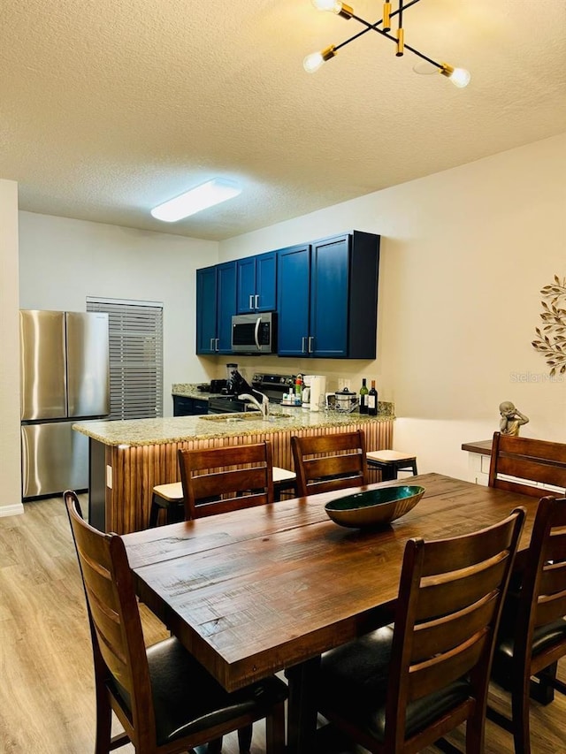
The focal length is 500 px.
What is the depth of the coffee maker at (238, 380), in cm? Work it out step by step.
Edges: (235, 363), (235, 396)
Actual size ≈ 36.0 cm
Apparent size = 396 - 363 = 33 px
Distance from the camera = focal length · actual size / apparent size = 500 · 36.0 / 33 = 545.5 cm
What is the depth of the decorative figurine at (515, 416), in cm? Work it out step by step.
Edges: (510, 401), (510, 435)
Actual size ≈ 20.2 cm
Apparent size = 435 - 401 = 34 px
Distance from the camera = focal length · actual size / apparent size = 500 · 20.2 / 34 = 297.1 cm
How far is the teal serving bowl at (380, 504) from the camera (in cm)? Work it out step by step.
Edges: (325, 511), (425, 490)
Actual size ≈ 36.0 cm
Apparent size = √((425 - 325)² + (511 - 490)²) = 102 px
Distance from the camera = focal length · actual size / apparent size = 500 · 36.0 / 102 = 176.5 cm
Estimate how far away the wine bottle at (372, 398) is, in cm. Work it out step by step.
Edges: (372, 380), (372, 416)
Actual size ≈ 29.3 cm
Apparent size = 416 - 380 = 36 px
Distance from the camera = focal length · actual size / apparent size = 500 · 29.3 / 36 = 406.9 cm
